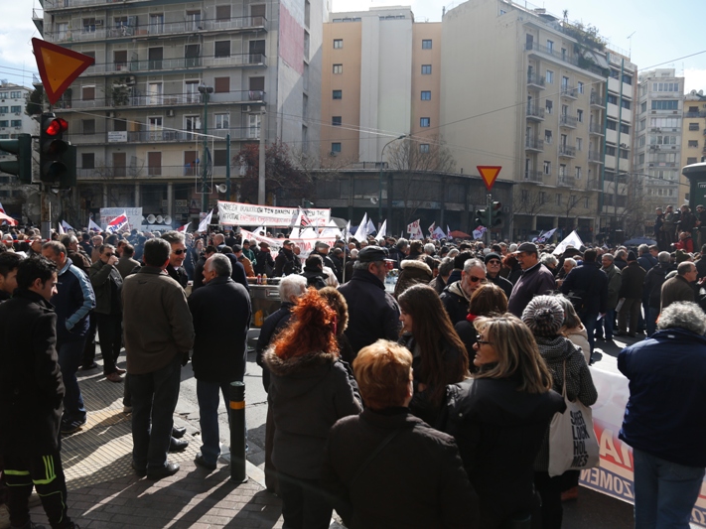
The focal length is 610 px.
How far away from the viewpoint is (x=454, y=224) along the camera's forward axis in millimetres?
50824

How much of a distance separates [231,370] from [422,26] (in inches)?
2383

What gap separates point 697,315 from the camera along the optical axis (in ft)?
11.6

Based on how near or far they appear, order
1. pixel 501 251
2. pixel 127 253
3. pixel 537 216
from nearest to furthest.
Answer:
pixel 127 253
pixel 501 251
pixel 537 216

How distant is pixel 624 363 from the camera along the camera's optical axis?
3.75 meters

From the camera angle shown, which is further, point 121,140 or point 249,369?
point 121,140

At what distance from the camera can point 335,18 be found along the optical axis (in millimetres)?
62350

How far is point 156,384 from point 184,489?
88cm

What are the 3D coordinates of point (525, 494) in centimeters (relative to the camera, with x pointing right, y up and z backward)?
(84, -113, -300)

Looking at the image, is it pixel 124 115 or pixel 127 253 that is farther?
pixel 124 115

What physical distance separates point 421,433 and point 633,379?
1.85 metres

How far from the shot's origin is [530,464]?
3.01 meters

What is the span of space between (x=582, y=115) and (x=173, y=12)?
40366mm

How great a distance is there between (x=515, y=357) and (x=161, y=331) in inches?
123

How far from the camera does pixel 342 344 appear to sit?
15.2 feet

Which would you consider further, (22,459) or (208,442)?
(208,442)

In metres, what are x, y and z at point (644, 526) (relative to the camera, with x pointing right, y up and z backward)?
(1.75, -1.57, -3.70)

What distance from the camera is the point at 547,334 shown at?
152 inches

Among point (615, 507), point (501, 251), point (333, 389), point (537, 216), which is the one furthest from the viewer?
point (537, 216)

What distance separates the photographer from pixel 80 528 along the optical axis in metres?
4.21

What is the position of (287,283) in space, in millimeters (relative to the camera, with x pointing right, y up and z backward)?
(-517, -149, -4785)

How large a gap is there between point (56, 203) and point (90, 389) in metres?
2.68

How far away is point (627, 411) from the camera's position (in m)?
3.81
